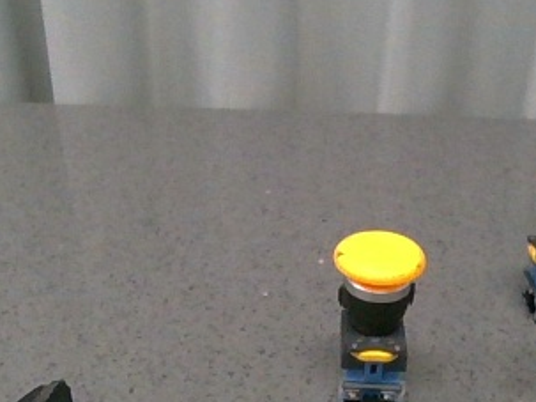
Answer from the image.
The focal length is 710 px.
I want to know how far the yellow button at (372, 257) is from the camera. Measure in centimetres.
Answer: 29.6 cm
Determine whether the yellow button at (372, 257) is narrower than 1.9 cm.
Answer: No
